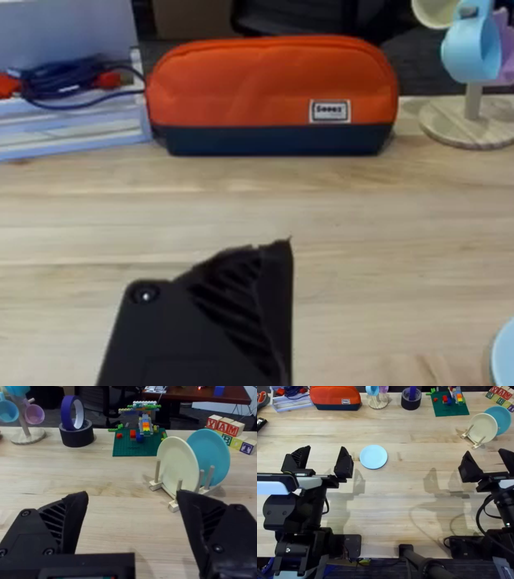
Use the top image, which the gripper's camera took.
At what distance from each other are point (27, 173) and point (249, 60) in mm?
228

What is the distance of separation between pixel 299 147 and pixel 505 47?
0.209 m

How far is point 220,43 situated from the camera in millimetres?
546

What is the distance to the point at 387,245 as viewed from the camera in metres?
0.451

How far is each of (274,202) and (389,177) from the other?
0.353ft

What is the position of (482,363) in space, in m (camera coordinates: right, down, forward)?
(0.137, 0.104, 0.356)

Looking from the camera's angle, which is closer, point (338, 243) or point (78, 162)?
point (338, 243)

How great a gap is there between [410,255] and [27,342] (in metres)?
0.271

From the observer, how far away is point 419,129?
594 millimetres

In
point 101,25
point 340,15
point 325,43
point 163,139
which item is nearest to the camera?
point 325,43

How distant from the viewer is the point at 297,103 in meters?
0.543

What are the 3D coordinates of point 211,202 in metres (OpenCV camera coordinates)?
(-0.038, 0.008, 0.510)

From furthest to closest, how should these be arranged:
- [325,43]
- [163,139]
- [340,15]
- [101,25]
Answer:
1. [340,15]
2. [101,25]
3. [163,139]
4. [325,43]

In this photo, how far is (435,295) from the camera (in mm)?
405

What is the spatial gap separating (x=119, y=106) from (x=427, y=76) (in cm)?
238.1

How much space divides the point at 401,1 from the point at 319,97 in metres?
1.515

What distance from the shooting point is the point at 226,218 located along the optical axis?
49.0 cm

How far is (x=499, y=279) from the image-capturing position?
0.414 m

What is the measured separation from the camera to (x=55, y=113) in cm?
59.3

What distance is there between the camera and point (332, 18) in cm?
190.2

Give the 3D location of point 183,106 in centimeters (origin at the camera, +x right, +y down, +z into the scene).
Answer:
(-6.6, -7.9, 55.5)

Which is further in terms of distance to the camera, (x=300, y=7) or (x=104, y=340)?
(x=300, y=7)

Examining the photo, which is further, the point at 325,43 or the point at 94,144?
the point at 94,144
